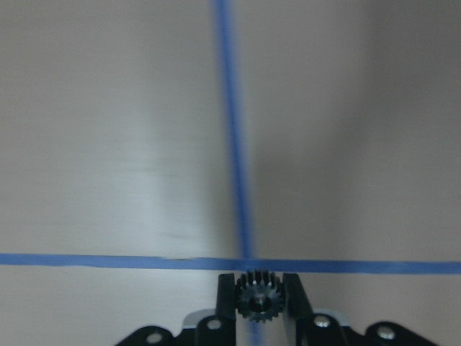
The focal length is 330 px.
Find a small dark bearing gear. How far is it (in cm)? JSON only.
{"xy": [260, 297], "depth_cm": 13.7}
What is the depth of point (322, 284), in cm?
26.6
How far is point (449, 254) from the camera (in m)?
0.248
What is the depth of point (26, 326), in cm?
31.1
